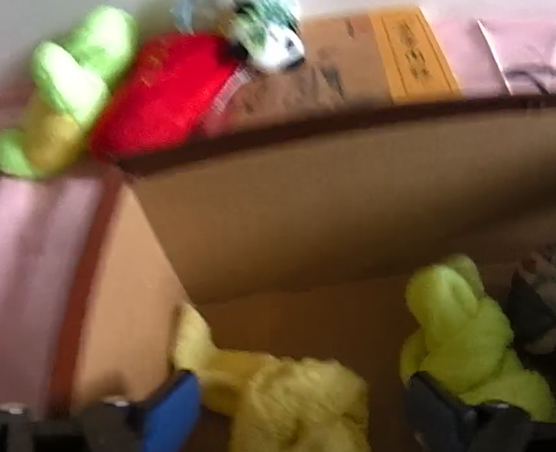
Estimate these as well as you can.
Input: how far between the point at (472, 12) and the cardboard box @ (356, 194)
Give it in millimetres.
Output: ~358mm
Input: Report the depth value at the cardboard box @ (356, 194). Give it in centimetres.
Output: ~21.0cm
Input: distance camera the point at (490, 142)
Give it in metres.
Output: ~0.191m
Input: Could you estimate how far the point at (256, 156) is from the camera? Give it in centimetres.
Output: ~19.2cm
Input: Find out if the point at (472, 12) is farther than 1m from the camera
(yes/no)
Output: No
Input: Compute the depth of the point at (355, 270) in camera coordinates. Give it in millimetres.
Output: ~249mm
